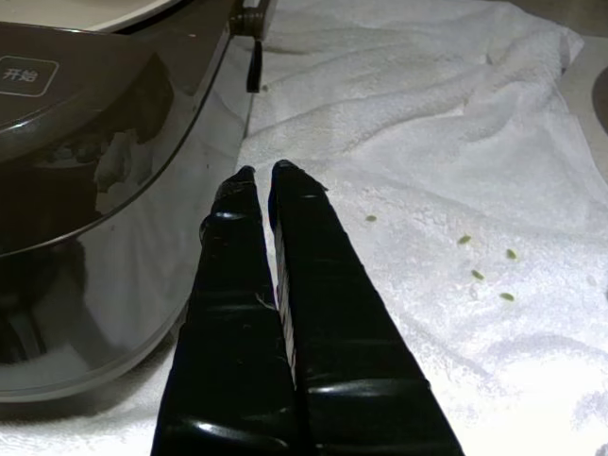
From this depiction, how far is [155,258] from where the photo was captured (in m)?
0.250

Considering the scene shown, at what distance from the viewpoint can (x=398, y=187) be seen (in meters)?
0.451

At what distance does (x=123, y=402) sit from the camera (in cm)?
31.6

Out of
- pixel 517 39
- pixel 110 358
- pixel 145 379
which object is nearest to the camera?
pixel 110 358

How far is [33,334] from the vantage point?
229mm

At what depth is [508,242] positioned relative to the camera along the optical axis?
1.408 feet

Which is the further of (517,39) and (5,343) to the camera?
(517,39)

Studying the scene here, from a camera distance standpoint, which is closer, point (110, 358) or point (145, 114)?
point (145, 114)

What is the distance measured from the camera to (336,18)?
587 millimetres

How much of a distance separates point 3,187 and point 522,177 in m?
0.398

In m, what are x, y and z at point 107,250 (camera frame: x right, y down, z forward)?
(-0.073, 0.009, 0.219)

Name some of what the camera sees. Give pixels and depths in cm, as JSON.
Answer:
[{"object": "white towel", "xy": [439, 154], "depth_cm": 48.3}]

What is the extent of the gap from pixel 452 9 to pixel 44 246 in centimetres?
50.8

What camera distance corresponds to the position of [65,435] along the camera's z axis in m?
0.296

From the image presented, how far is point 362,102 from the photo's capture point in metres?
0.504

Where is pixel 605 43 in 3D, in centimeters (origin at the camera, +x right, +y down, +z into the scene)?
(30.1, -18.6, 64.6)

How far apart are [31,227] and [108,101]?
0.160ft

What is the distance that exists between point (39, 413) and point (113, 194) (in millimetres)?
162
